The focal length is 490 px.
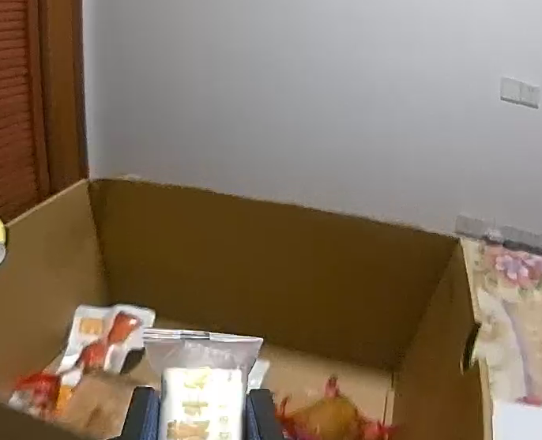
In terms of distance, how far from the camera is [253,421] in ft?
0.327

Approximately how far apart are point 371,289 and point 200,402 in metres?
0.267

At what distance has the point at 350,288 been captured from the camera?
0.363 metres

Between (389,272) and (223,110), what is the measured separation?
1.878 metres

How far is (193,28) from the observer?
6.623 feet

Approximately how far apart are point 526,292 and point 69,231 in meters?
1.120

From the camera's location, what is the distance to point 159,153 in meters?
2.288

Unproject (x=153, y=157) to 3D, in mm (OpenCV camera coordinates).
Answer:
(-562, -310, 2305)

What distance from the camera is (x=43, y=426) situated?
0.510 ft

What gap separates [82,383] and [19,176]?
3.408 ft

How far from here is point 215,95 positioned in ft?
6.935

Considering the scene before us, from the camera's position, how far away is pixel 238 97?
6.856ft

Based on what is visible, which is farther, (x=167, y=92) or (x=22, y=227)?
(x=167, y=92)

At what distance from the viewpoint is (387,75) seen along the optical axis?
1.892 metres

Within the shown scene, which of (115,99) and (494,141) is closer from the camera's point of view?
(494,141)

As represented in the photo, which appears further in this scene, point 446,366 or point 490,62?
point 490,62

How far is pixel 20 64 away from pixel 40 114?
0.157m

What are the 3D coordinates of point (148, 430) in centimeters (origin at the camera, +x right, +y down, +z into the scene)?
(-2.5, 4.4, 9.3)

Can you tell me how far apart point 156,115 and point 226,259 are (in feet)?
6.471

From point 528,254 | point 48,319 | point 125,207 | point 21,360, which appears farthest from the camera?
point 528,254

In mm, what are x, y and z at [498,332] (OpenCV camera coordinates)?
(497, 225, 951)

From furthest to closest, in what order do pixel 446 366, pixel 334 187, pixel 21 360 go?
pixel 334 187 → pixel 21 360 → pixel 446 366

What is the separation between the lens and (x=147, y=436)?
91mm
